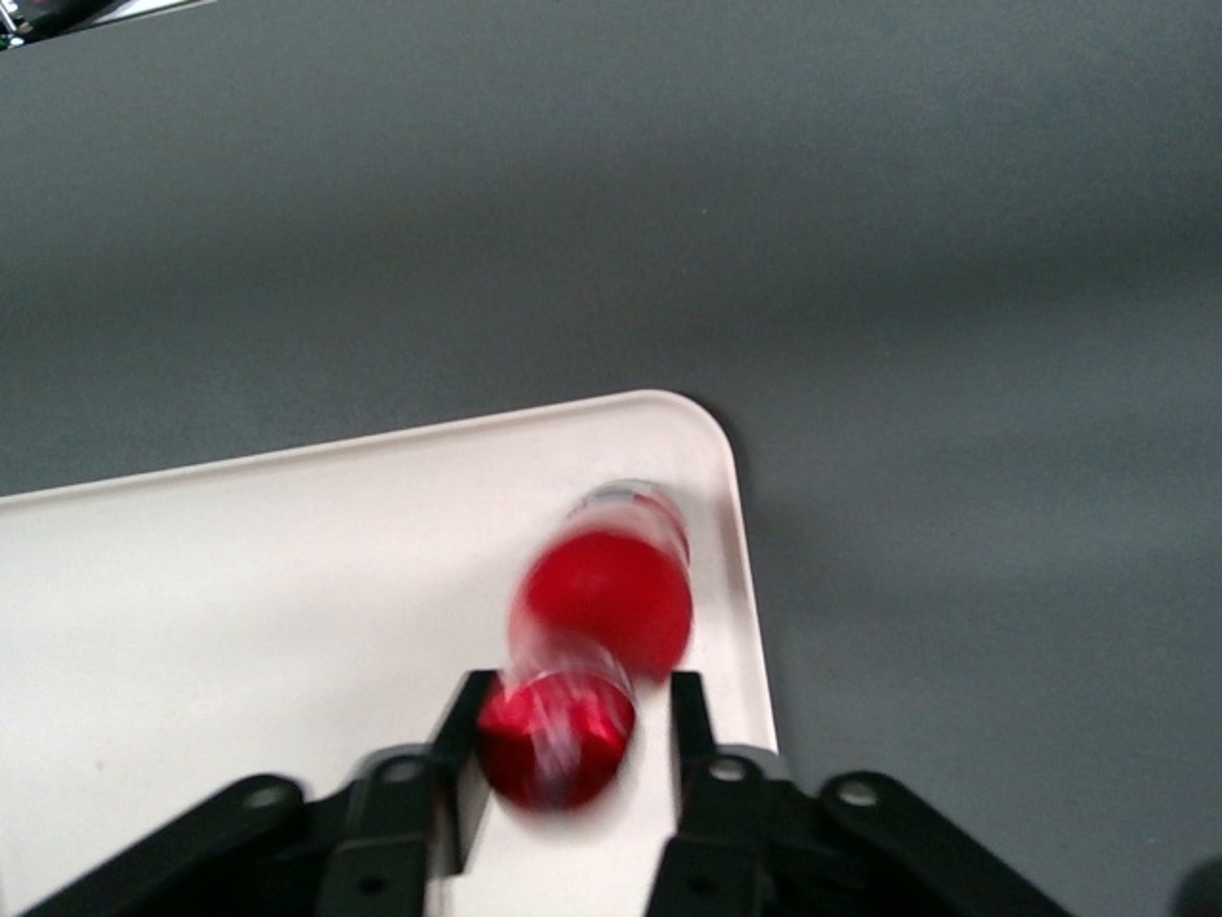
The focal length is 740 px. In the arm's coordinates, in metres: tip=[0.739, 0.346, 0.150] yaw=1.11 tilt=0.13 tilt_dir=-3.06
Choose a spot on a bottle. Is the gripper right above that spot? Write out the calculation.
Bottle: at (600, 612)
Going straight down, the gripper lands at: (573, 712)
Offset right in the image ≈ 0.006 m
Offset up in the image ≈ 0.021 m
Image right, in the arm's axes = (cos(yaw), sin(yaw)) = (cos(1.11), sin(1.11)) = (0.445, 0.896)
Image up, in the arm's axes = (-sin(yaw), cos(yaw)) = (-0.896, 0.445)
Move = offset right × image right + offset up × image up = 0.006 × (0.445, 0.896) + 0.021 × (-0.896, 0.445) = (-0.016, 0.015) m
New position = tip + move = (0.739, 0.346) + (-0.016, 0.015) = (0.723, 0.361) m
Distance to move = √((-0.016)² + 0.015²) = 0.022 m
Lined up (within 0.02 m)? 0.022 ≥ 0.02, so no
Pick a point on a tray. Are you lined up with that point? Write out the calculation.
Tray: at (281, 612)
Going straight down, the gripper lands at: (573, 712)
Offset right in the image ≈ -0.148 m
Offset up in the image ≈ -0.013 m (as if seen from straight overhead; perspective puts the point's pixel above the landing spot)
Image right, in the arm's axes = (cos(yaw), sin(yaw)) = (cos(1.11), sin(1.11)) = (0.445, 0.896)
Image up, in the arm's axes = (-sin(yaw), cos(yaw)) = (-0.896, 0.445)
Move = offset right × image right + offset up × image up = -0.148 × (0.445, 0.896) + (-0.013) × (-0.896, 0.445) = (-0.054, -0.138) m
New position = tip + move = (0.739, 0.346) + (-0.054, -0.138) = (0.685, 0.208) m
Distance to move = √((-0.054)² + (-0.138)²) = 0.148 m
Lined up (within 0.02 m)? 0.148 ≥ 0.02, so no
